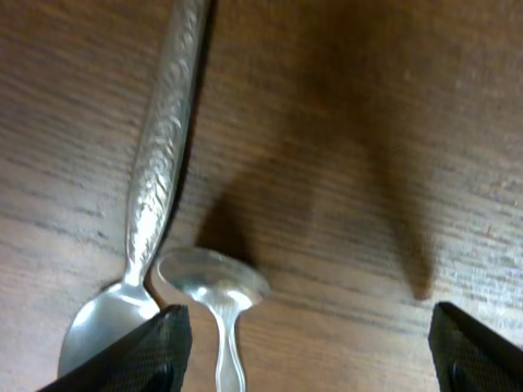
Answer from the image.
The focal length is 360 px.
Prompt: With x increasing to the right across the image, is the x-coordinate of the spoon seen at (214,278) less than that of the metal utensil seen at (123,306)?
Response: No

Prompt: On the horizontal interval spanning the centers of the metal utensil seen at (123,306) and the spoon seen at (214,278), which end, left or right, is the spoon seen at (214,278) at?
Response: Right

